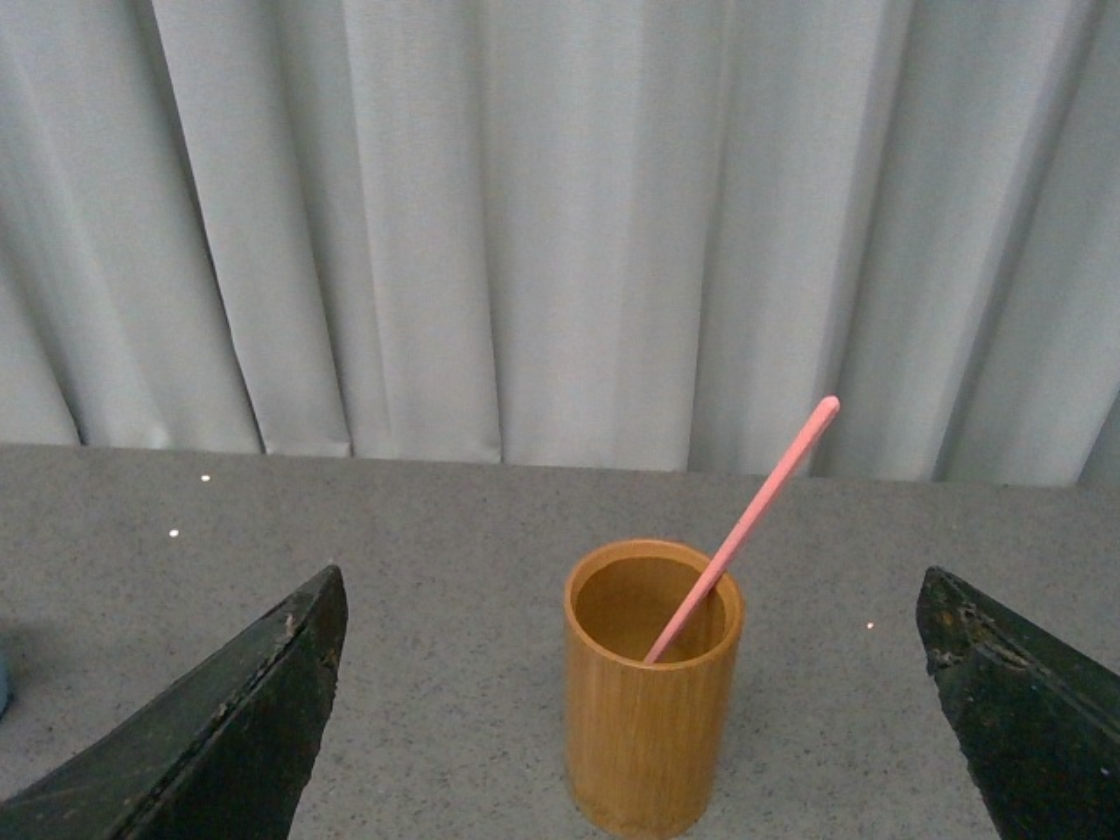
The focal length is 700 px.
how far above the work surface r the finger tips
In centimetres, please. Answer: 28.6
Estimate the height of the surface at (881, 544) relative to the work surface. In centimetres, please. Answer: 0.0
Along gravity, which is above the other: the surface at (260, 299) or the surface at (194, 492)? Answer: surface at (260, 299)
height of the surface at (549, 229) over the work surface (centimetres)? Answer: 21.1
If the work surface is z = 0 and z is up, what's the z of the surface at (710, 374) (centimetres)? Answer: 7.8
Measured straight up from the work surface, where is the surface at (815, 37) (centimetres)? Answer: 34.5
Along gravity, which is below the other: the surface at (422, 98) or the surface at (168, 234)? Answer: surface at (168, 234)
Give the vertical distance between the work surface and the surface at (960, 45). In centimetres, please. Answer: 34.0
